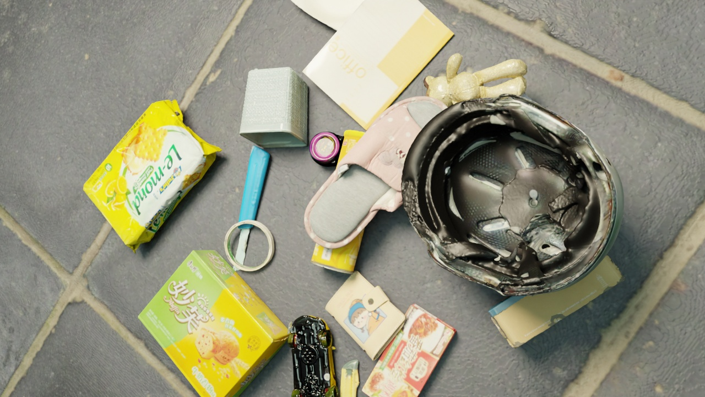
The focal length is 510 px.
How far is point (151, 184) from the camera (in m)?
0.87
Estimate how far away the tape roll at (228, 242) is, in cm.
85.0
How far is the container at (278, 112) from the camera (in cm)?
83.3
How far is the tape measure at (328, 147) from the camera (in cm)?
82.2
